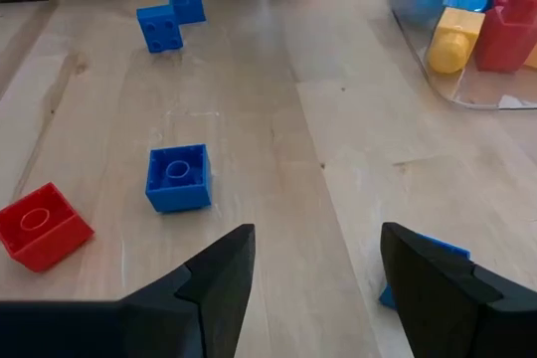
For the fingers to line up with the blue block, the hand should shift 7 cm to the left.
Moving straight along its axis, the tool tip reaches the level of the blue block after 7 cm.
